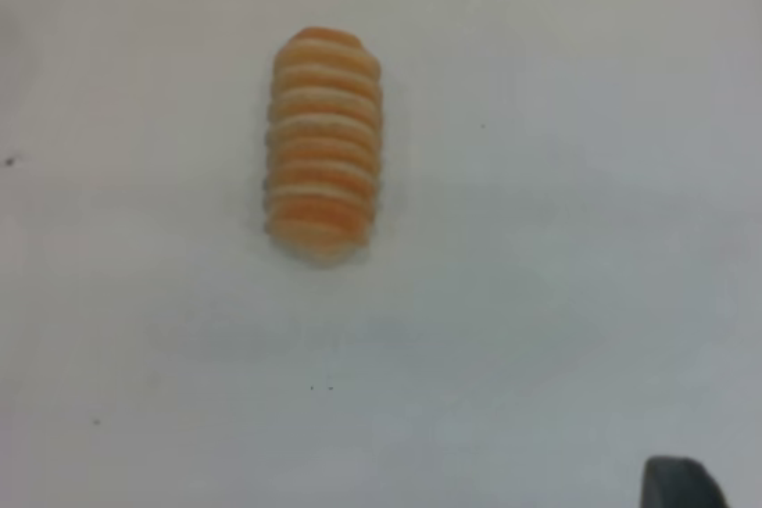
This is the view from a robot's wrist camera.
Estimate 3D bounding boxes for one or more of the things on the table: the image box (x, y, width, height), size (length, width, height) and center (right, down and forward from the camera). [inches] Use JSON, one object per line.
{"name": "orange ridged bread roll", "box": [265, 28, 117, 236], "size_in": [5.6, 2.4, 1.7], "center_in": [-1.2, -2.4, 19.3]}

